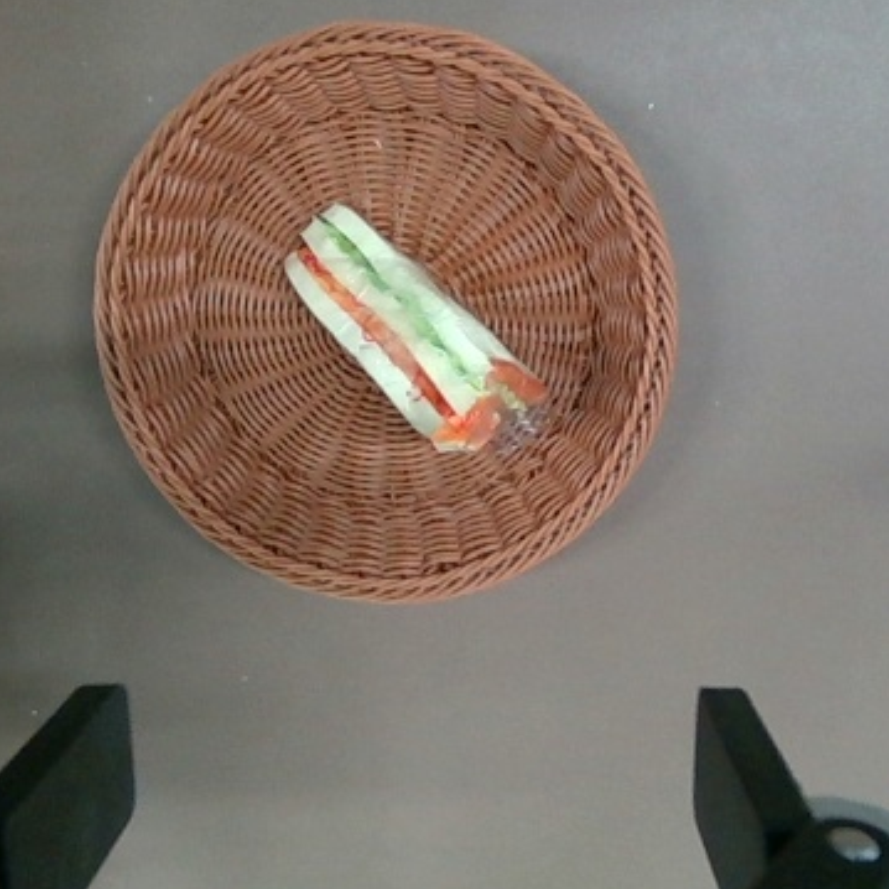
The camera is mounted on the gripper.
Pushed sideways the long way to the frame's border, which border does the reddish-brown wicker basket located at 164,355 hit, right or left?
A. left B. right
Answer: B
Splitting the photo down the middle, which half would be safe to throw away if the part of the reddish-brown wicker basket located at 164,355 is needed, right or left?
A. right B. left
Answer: A
